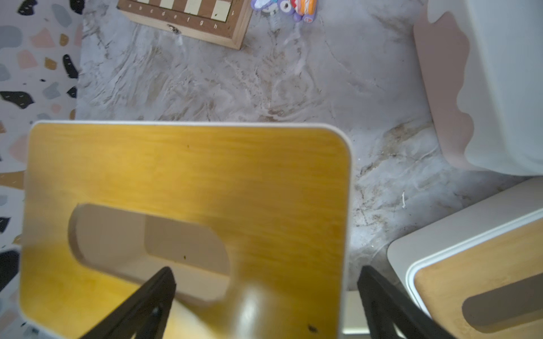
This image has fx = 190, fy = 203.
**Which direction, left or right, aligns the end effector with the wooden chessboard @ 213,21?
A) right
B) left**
B) left

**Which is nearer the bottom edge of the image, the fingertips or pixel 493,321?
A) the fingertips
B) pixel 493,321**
B) pixel 493,321

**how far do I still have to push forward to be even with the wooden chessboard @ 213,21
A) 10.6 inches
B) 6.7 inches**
A) 10.6 inches

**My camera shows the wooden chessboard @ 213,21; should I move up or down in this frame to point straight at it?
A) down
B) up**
B) up

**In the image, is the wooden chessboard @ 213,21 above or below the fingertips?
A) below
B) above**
B) above

